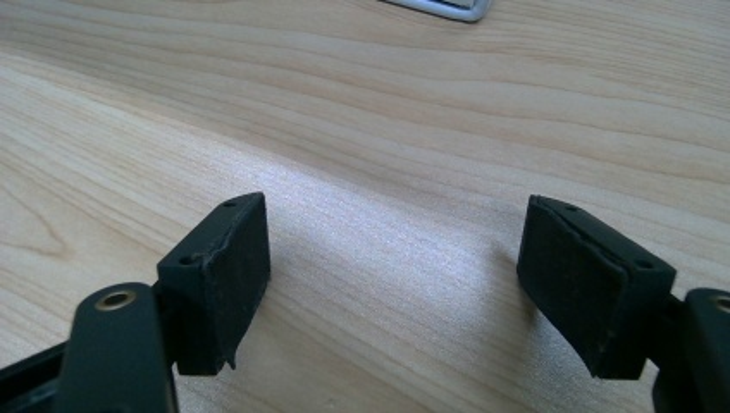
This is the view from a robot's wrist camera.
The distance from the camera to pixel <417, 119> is 13 cm.
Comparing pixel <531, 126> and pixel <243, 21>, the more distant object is pixel <243, 21>.
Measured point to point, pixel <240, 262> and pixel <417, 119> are 8 cm apart.
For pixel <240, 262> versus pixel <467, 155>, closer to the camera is pixel <240, 262>.
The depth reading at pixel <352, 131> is 13 cm.
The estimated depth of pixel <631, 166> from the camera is 12 cm.
